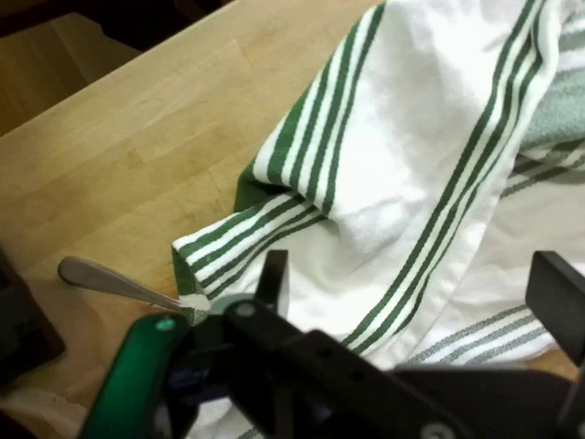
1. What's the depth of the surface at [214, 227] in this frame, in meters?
around 0.309 meters
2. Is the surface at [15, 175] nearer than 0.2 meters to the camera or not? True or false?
false
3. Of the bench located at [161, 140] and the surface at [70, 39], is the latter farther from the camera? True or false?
true
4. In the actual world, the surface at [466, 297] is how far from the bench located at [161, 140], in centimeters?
around 25.9 centimeters
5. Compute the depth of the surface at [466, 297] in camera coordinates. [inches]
around 13.2 inches
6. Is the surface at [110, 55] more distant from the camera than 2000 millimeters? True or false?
false
